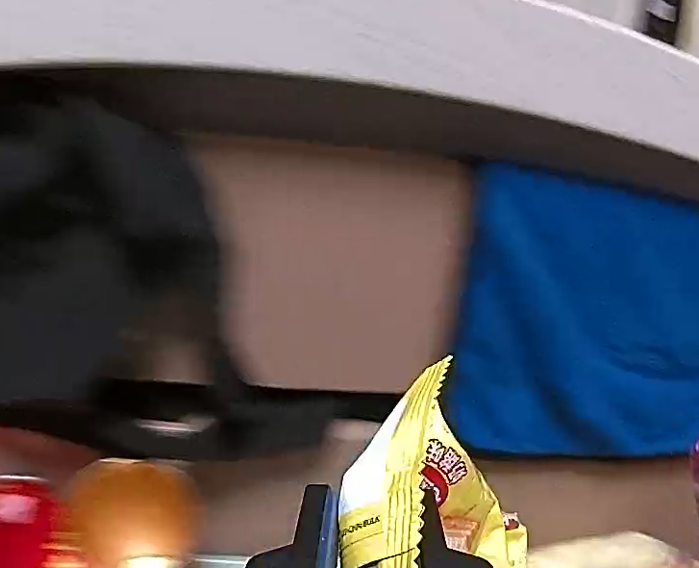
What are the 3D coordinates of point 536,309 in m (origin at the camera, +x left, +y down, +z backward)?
(-0.098, 0.012, -0.299)

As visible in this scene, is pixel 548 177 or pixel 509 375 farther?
pixel 509 375

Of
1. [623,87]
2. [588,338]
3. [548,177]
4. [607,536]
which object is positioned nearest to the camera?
[623,87]

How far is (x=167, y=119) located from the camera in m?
0.25

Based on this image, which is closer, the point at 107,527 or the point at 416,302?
the point at 107,527

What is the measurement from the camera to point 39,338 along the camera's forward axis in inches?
9.90

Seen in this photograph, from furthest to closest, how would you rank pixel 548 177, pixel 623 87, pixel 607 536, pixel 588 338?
pixel 607 536 > pixel 588 338 > pixel 548 177 > pixel 623 87

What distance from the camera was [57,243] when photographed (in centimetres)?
25.3

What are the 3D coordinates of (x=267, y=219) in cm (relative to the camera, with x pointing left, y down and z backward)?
(3.8, -3.0, -27.3)

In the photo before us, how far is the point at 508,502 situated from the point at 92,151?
321 millimetres

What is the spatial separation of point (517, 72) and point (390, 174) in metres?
0.08

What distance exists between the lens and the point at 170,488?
0.904 ft

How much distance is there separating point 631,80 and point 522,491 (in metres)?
0.26

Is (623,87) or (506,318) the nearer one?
(623,87)

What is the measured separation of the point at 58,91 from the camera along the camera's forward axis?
8.80 inches

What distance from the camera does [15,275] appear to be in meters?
0.25

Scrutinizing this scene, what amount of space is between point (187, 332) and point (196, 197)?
7.6cm

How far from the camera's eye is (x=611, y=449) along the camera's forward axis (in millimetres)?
347

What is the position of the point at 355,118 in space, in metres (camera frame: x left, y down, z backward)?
(-0.002, -0.075, -0.261)

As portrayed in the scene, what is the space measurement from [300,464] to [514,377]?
13.1cm

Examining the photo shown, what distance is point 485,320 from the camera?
297 millimetres

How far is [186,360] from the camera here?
0.961ft

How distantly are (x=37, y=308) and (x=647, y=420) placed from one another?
14.32 inches
